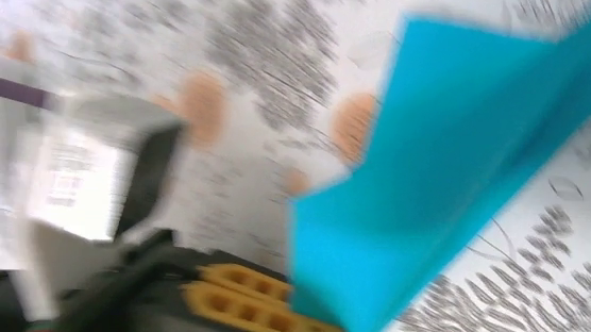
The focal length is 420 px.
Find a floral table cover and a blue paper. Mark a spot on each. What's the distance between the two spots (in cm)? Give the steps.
Floral table cover: at (266, 45), depth ≈ 19.4 cm
Blue paper: at (480, 105), depth ≈ 13.4 cm
Gap across the image ≈ 9.0 cm
Depth gap = 19.4 - 13.4 = 6.0 cm
Distance = sqrt(gap across the image^2 + depth gap^2) = sqrt(9.0^2 + 6.0^2) = 10.8 cm
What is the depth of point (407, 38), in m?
0.150
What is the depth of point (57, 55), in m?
0.325
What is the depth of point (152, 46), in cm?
24.8
